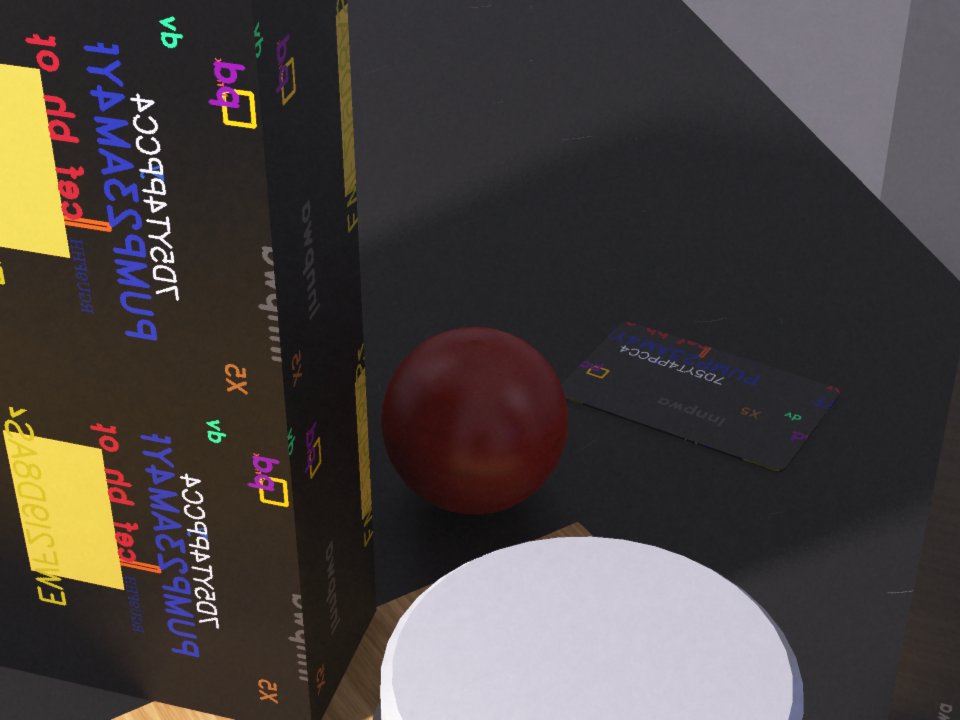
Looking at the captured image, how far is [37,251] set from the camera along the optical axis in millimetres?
387

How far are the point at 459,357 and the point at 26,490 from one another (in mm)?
136

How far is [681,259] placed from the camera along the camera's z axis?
0.662 meters

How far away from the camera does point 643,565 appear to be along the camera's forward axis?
0.304 metres

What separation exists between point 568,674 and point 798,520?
26.4 centimetres

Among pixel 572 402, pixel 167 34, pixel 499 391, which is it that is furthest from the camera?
pixel 572 402

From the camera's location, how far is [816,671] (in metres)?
0.477

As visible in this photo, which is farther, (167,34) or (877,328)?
(877,328)

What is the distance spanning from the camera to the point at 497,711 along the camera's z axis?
10.83 inches

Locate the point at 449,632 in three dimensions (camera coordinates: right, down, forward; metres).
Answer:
(-0.005, 0.047, 0.290)

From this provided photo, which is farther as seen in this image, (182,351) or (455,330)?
(455,330)

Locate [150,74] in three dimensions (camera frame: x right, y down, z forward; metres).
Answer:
(-0.069, -0.060, 0.351)

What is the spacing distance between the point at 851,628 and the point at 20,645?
23.9 centimetres

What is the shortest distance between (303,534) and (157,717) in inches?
3.25

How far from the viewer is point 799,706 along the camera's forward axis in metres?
0.278

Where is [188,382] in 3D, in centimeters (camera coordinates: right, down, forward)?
(-6.9, 0.5, 39.6)

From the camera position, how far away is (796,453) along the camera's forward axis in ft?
1.834

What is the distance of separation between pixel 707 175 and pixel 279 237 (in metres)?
0.380

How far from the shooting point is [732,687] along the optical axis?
0.917ft

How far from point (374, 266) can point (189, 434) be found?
0.852ft

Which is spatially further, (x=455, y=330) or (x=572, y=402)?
(x=572, y=402)

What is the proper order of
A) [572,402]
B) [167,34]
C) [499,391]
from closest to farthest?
[167,34]
[499,391]
[572,402]

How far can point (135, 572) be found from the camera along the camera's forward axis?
43.9 centimetres
